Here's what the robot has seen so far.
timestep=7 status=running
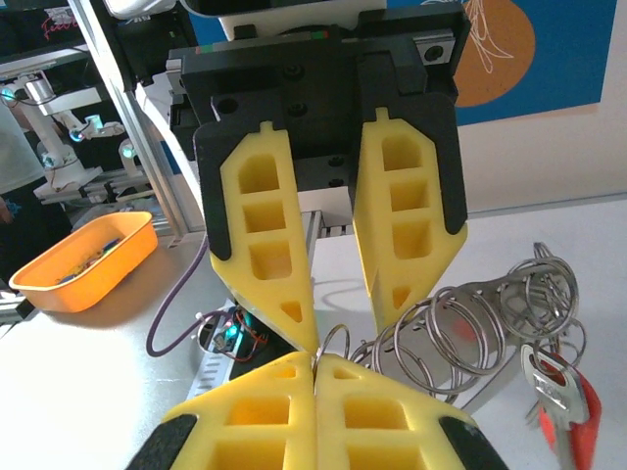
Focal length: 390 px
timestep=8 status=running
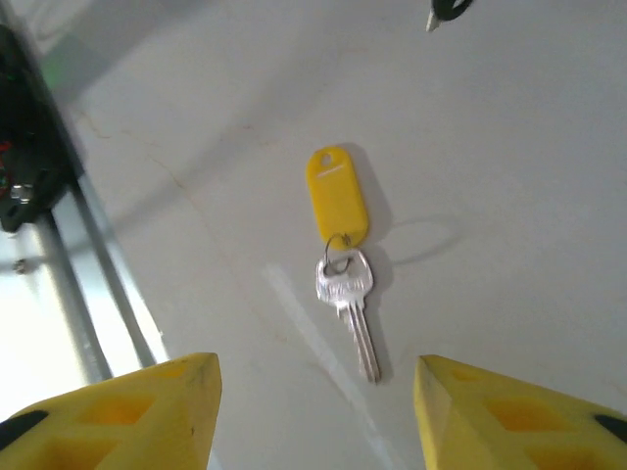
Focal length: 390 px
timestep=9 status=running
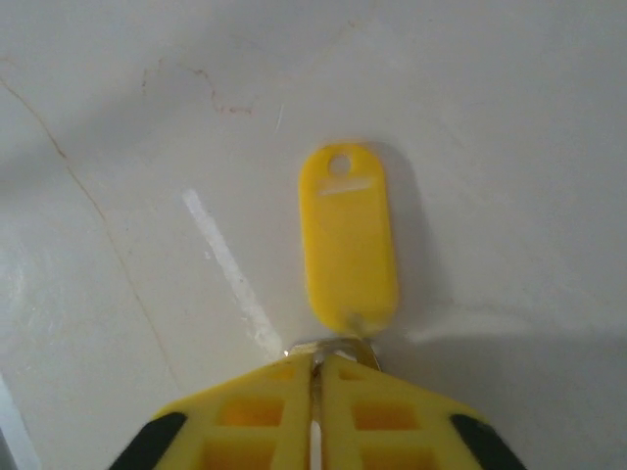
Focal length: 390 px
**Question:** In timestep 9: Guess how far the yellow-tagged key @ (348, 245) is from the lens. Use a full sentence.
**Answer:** The yellow-tagged key @ (348, 245) appears at a camera distance of 3.8 inches.

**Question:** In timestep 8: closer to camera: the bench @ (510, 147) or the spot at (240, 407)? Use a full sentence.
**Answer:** Of the spot at (240, 407) and the bench @ (510, 147), the one nearer the lens is the bench @ (510, 147).

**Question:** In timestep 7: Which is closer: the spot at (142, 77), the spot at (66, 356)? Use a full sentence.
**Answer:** Depth-wise, of the spot at (142, 77) and the spot at (66, 356), the nearer is the spot at (142, 77).

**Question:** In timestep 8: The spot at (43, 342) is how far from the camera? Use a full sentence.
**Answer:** Measured from the camera, the spot at (43, 342) is 9.3 inches away.

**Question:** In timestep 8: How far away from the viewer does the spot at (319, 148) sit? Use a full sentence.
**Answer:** The estimated depth of the spot at (319, 148) from the camera is 6.9 inches.

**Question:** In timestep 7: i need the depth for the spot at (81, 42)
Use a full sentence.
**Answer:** The camera sees the spot at (81, 42) at a depth of 28.6 inches.

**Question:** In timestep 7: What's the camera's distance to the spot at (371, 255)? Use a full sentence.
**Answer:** The camera is separated from the spot at (371, 255) by 4.6 inches.

